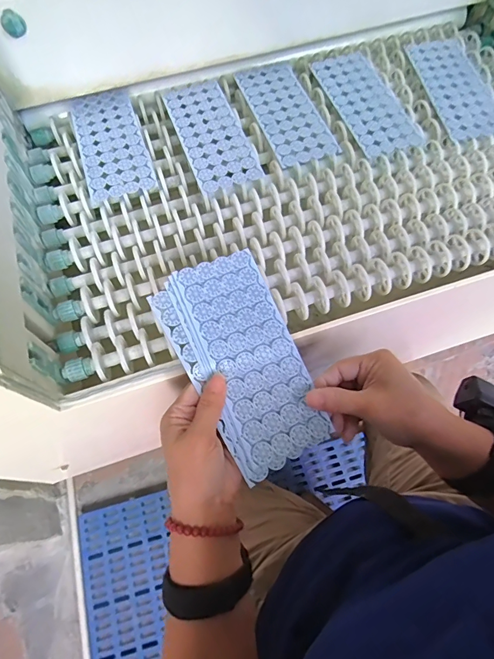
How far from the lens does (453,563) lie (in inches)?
10.40

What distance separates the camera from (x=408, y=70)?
56.9 centimetres

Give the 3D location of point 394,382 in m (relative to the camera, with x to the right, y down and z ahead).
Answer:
(0.122, 0.044, 0.330)

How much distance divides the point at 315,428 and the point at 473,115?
463 millimetres

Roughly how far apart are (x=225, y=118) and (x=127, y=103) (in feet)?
0.448

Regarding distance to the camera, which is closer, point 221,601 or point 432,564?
point 432,564

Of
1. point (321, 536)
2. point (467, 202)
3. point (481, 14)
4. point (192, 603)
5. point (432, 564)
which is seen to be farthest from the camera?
point (481, 14)

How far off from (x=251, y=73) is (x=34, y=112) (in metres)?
0.306

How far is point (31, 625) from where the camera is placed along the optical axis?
3.485 feet

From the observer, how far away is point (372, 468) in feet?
1.870

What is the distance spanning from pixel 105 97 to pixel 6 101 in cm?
12.2

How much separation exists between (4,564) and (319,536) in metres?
1.112

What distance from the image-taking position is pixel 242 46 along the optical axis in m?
0.541

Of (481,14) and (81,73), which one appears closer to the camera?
(81,73)

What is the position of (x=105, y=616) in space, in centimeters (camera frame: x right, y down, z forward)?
(-37.5, 75.9, 105.7)

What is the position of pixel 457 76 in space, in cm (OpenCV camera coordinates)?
(28.7, -34.5, 54.4)

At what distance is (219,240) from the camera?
456 mm

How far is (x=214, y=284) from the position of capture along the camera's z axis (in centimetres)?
37.6

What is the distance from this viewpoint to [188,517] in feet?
1.024

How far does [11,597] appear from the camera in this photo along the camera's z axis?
107.7 cm

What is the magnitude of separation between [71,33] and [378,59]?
0.417 meters

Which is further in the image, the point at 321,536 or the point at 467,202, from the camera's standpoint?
the point at 467,202

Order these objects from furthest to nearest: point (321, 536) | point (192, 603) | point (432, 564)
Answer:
point (321, 536) > point (192, 603) > point (432, 564)
